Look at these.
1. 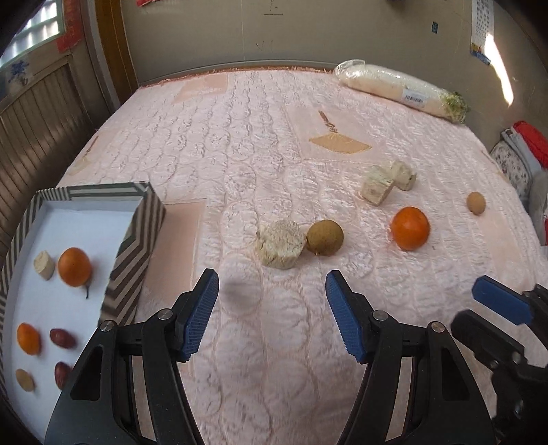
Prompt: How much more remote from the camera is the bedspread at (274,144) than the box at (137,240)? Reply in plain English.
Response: The additional distance from the camera to the bedspread at (274,144), beyond the box at (137,240), is 9.6 cm.

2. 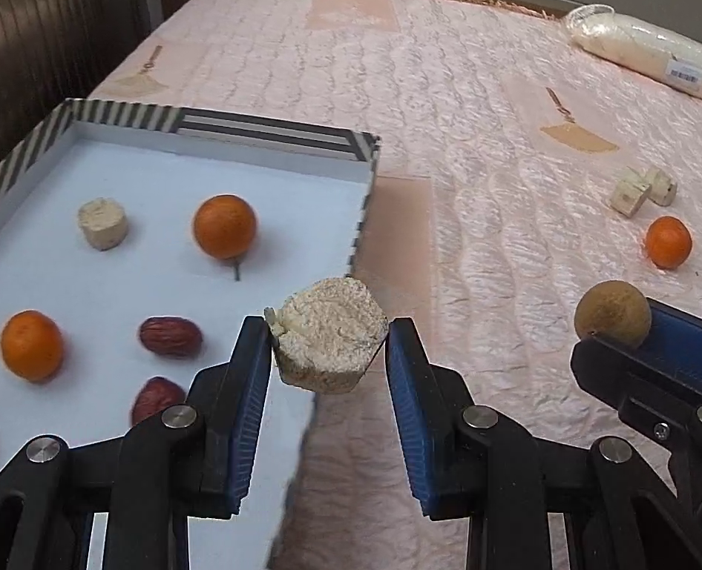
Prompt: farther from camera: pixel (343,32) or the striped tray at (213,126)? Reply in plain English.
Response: Measured from the camera, the farther of pixel (343,32) and the striped tray at (213,126) is pixel (343,32).

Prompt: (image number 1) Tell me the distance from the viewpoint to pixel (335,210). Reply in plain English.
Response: Along the camera's viewing axis, pixel (335,210) is 16.8 cm out.

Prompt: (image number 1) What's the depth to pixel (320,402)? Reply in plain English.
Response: The picture puts pixel (320,402) at a depth of 8.8 cm.

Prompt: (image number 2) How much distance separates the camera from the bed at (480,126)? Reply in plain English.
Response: From the lens, the bed at (480,126) is about 33.1 cm away.

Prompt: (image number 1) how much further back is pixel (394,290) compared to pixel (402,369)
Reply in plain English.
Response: Depth-wise, pixel (394,290) exceeds pixel (402,369) by 3.4 cm.

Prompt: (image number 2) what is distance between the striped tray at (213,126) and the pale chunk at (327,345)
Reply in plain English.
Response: In the real scene, the striped tray at (213,126) and the pale chunk at (327,345) are separated by 19.7 cm, point to point.

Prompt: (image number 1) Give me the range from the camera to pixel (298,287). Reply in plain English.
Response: Pixel (298,287) lies at roughly 13.2 cm from the camera.

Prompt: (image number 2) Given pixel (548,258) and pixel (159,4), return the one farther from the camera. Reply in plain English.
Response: Out of pixel (548,258) and pixel (159,4), the one further from the camera is pixel (159,4).

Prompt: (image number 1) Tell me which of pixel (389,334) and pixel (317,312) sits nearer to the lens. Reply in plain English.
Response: Depth-wise, of pixel (389,334) and pixel (317,312), the nearer is pixel (389,334).

